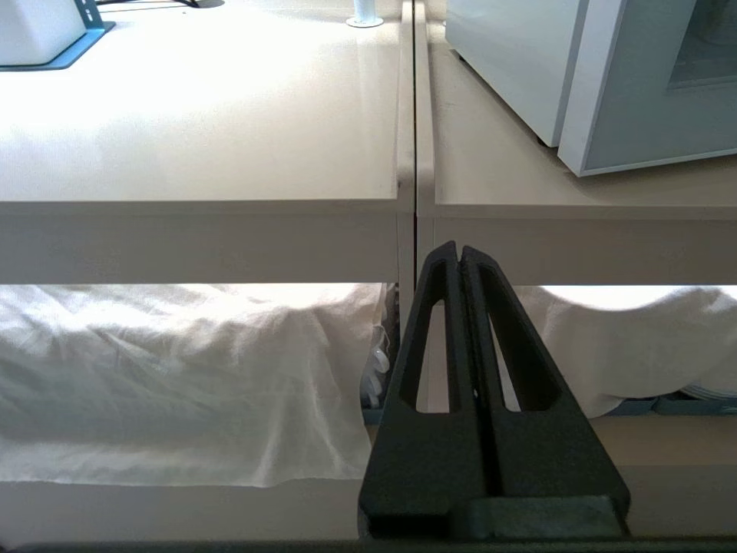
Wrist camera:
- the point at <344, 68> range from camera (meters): 0.637
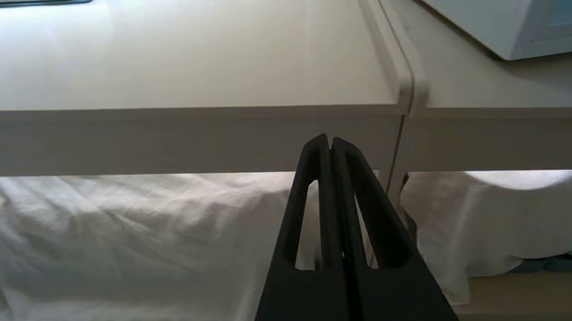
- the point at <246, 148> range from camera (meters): 0.460
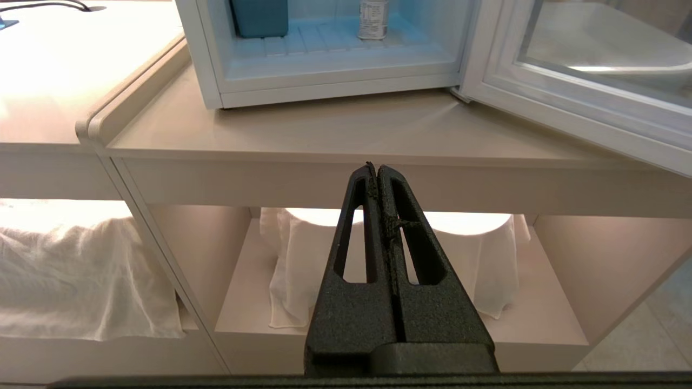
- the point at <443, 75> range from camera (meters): 0.504
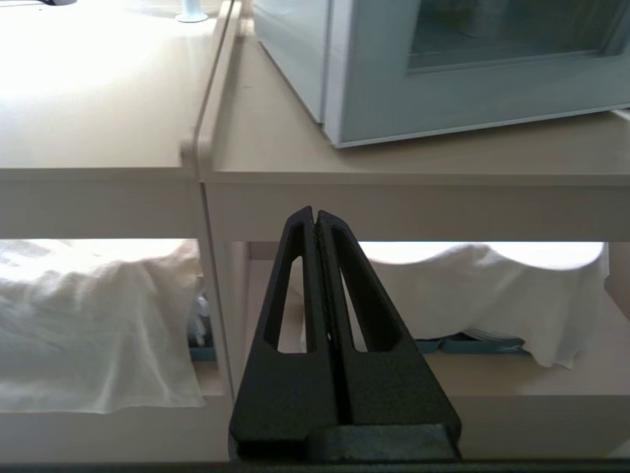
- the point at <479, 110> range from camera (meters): 0.465
